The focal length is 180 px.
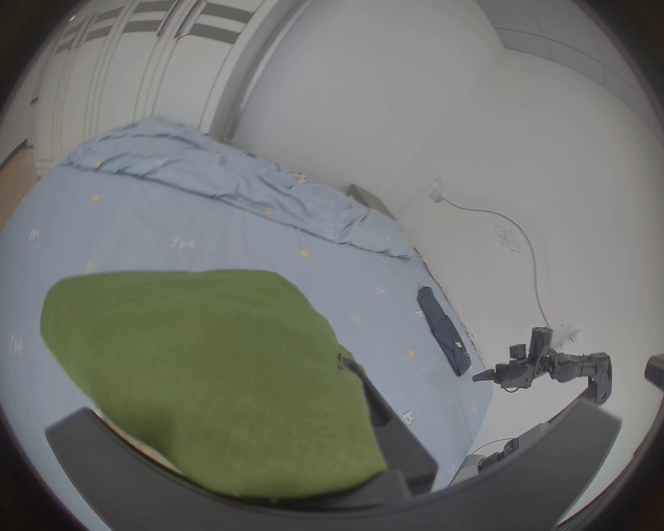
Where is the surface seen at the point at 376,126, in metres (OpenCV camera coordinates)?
(0.386, -1.207, 1.282)

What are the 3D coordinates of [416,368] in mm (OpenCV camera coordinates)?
(258, 313, 471)

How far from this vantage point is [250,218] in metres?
0.502

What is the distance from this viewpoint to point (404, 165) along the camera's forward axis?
5.354 ft

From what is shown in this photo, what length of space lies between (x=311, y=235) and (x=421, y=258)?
1.006 m

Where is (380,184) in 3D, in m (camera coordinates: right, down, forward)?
(0.503, -0.855, 1.743)

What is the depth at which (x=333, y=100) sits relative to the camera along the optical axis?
106.4cm

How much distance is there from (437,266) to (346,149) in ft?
4.006

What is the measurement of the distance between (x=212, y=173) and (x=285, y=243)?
32.0 cm

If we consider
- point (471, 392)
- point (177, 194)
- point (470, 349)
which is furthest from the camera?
point (470, 349)

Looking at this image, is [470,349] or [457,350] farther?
[470,349]

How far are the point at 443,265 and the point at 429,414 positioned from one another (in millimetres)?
1027

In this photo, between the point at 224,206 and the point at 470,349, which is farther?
the point at 470,349

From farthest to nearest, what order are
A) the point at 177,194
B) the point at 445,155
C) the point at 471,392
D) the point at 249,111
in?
1. the point at 445,155
2. the point at 249,111
3. the point at 471,392
4. the point at 177,194

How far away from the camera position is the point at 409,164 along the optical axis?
1.581 metres

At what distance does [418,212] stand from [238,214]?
4.516 ft

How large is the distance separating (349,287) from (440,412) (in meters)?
0.489

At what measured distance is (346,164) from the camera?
1504 millimetres

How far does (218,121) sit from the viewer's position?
72.9cm

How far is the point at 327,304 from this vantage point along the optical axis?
0.451 m

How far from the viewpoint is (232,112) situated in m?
0.925

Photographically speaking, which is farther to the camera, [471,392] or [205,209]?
[471,392]

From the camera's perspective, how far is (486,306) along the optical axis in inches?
34.27
